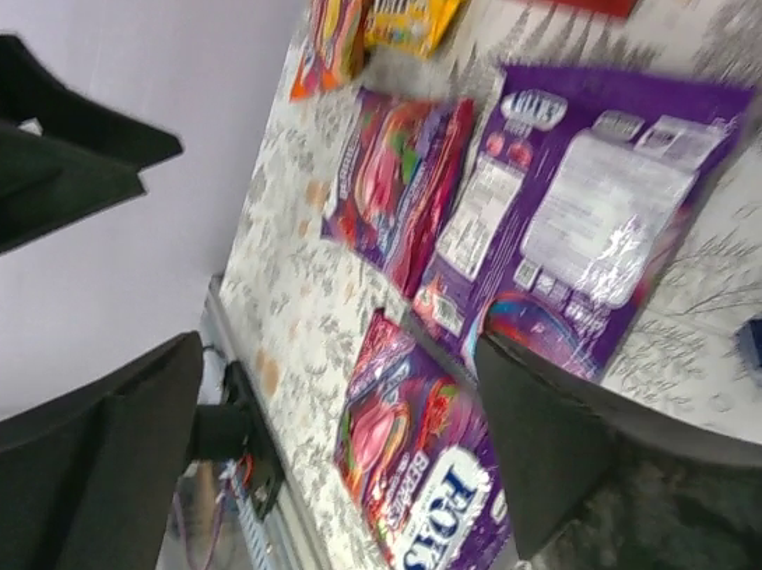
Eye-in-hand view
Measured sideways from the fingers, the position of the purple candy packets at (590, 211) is 11.0 cm to the right.
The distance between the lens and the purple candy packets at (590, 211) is 23.9 cm.
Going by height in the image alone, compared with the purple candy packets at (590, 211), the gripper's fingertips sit lower.
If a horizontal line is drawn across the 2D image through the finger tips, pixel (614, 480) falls below it.
